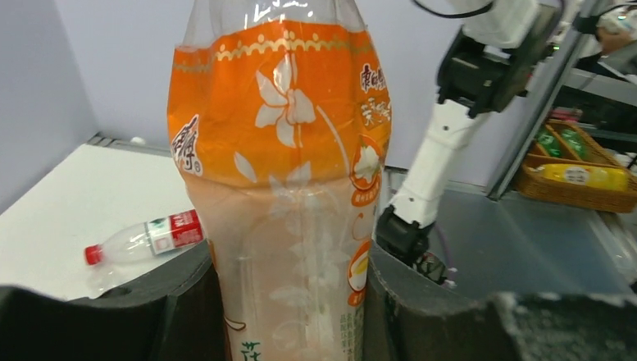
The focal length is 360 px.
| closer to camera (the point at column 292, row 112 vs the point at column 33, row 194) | point at column 292, row 112 |
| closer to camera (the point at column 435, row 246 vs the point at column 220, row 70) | point at column 220, row 70 |
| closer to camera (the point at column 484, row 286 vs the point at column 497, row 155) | point at column 484, row 286 |
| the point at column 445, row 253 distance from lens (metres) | 0.716 |
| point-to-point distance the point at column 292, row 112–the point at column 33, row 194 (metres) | 0.893 |
